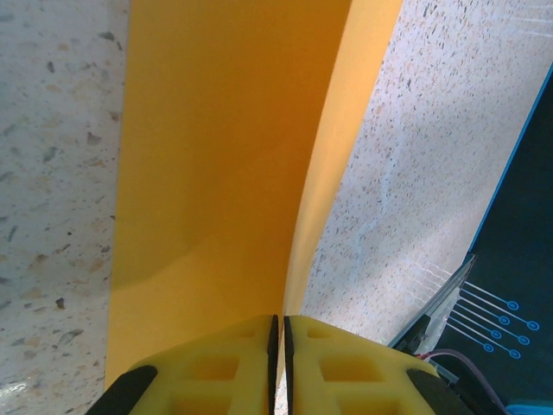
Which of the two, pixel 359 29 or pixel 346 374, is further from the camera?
pixel 359 29

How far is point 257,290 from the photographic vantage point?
0.461 ft

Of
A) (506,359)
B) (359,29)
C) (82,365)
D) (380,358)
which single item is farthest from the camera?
(506,359)

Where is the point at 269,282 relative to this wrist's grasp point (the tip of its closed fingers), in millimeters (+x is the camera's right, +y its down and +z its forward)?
(-4, -2, 52)

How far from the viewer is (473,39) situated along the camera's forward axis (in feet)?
0.68

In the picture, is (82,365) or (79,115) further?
(82,365)

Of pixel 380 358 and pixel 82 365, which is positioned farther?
pixel 82 365

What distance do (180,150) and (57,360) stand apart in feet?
0.22

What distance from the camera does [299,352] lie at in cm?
6.8

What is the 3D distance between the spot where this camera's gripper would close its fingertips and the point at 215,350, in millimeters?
28

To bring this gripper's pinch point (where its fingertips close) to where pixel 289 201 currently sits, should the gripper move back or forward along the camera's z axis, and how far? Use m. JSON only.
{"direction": "forward", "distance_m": 0.039}

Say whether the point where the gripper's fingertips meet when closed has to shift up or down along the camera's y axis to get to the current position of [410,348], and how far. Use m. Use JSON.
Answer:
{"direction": "down", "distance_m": 0.158}

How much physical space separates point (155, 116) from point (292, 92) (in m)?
0.05

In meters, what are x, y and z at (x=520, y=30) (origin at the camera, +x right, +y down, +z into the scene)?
(0.198, -0.143, 0.270)

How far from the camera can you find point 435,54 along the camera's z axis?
17.9 cm

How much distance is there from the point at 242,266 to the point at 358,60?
91 millimetres

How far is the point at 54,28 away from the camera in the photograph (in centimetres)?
6.2

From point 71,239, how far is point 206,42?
2.28 inches

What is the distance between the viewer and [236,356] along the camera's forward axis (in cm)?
6.8

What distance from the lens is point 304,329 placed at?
78 mm

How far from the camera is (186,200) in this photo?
98 mm

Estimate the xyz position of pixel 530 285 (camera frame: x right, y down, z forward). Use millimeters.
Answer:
(443, 137, 579)

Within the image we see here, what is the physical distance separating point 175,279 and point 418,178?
0.630ft

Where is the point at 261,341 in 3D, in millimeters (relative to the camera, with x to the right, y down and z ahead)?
(-3, 29, 72)

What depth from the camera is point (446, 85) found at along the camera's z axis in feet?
0.67

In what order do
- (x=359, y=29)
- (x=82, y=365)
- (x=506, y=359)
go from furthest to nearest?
1. (x=506, y=359)
2. (x=359, y=29)
3. (x=82, y=365)

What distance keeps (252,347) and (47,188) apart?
56mm
